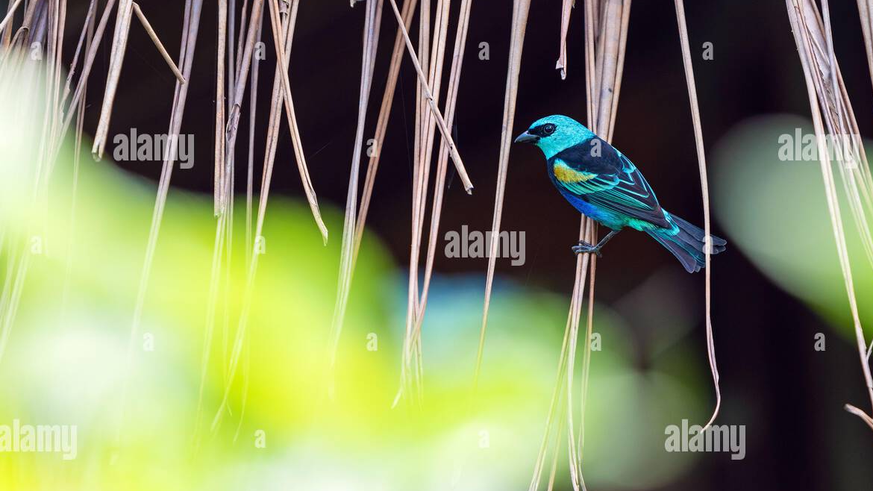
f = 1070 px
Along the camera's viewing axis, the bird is 57.8 cm out.
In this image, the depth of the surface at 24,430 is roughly 59.7 cm.
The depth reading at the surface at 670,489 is 61.0 cm.
